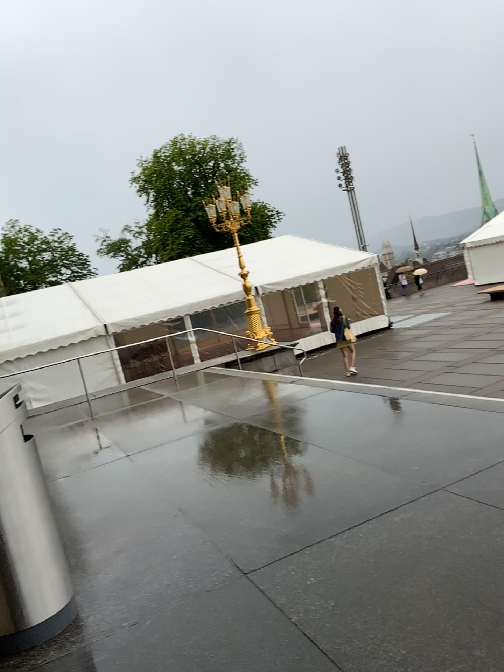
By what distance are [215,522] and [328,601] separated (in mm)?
1312

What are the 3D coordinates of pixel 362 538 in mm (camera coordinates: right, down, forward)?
(607, 1133, 3117)

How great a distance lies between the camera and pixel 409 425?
4977 mm

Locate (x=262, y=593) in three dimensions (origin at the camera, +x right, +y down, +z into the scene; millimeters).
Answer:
(47, 1289, 2793)

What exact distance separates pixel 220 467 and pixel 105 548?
133 cm

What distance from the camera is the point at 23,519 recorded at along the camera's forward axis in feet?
9.05

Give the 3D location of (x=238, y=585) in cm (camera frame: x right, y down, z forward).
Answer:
(-7, 131, 292)

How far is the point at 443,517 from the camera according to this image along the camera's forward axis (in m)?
3.15

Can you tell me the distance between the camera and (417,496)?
3.51 m

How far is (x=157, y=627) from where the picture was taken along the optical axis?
8.89 feet

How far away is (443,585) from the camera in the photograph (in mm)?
2508

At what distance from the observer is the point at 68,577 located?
3287mm

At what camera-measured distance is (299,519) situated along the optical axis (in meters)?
3.54

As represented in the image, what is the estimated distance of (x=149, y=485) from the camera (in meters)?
4.72
